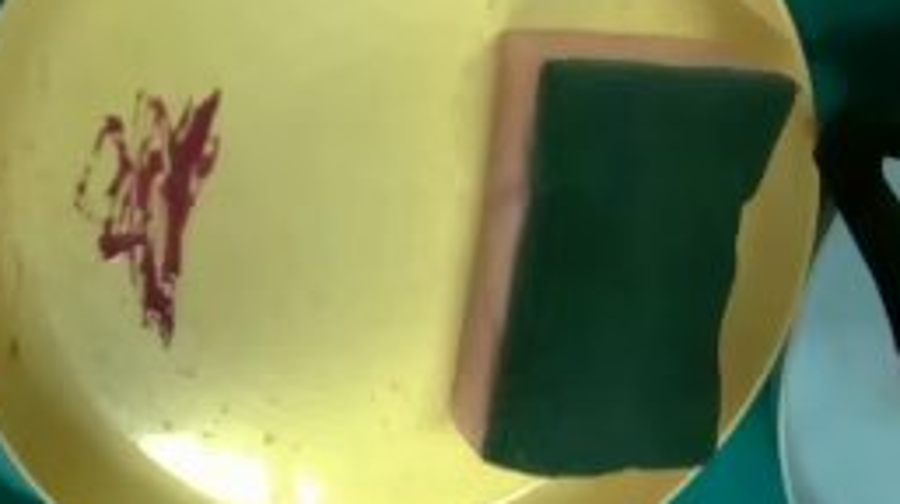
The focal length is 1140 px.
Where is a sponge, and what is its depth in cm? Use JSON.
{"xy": [635, 124], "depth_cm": 22.4}
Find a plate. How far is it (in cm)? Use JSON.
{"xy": [215, 152], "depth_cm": 24.4}
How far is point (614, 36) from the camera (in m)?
0.247
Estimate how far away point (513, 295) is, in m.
0.241
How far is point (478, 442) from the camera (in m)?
0.255
